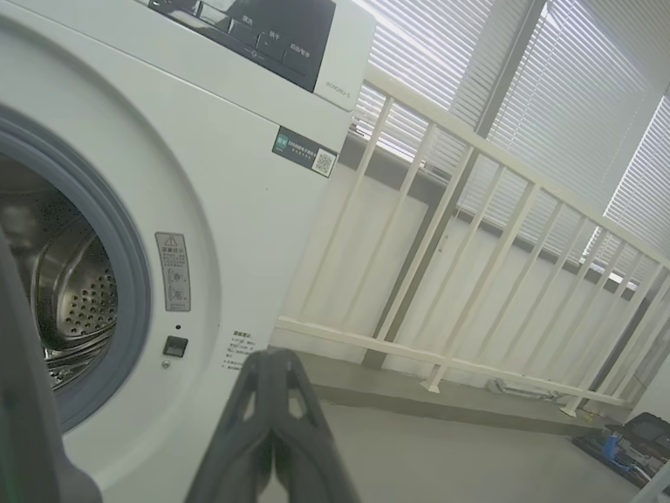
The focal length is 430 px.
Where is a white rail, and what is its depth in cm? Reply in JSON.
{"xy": [608, 313], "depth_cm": 167.4}
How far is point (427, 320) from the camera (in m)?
1.394
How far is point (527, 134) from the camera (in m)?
1.335
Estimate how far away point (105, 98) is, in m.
0.313
